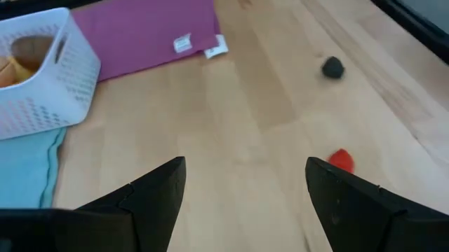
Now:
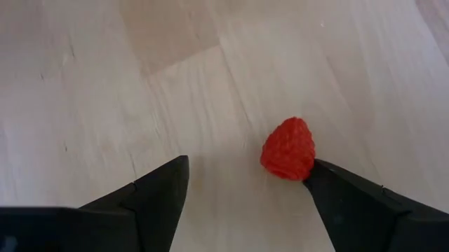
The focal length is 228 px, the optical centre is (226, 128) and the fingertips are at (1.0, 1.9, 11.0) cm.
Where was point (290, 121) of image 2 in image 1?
[339, 150]
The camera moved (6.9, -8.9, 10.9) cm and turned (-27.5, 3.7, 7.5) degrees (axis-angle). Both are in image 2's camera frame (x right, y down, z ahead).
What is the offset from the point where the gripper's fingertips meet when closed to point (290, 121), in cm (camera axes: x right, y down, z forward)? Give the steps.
In image 1: (339, 150)
Lens distortion: small
With the camera's turn undone = (339, 150) rotated by (27.5, -3.7, -7.5) degrees = (324, 22)
Parallax in y = 22 - 121 = -99 px
Pixels from centre = 22 - 128 = -106 px
Depth = (focal length * move down - pixels from centre * move ahead) / parallax = (228 * (-8.9) - (-106) * 10.9) / (-99) = (-2029.2 - (-1155.4)) / (-99) = -873.8 / (-99) = 8.8 cm
Right of the camera = (x - centre x) * depth / focal length = (290 - 226) * 8.8 / 228 = 2.5 cm
Down from the camera = (y - centre y) * depth / focal length = (121 - 128) * 8.8 / 228 = -0.3 cm
From the fingertips = (right, down, depth) - fingertips = (2.5, -0.3, 8.8) - (1.0, 1.9, 11.0) = (1.5, -2.2, -2.2) cm
Between the fingers? no
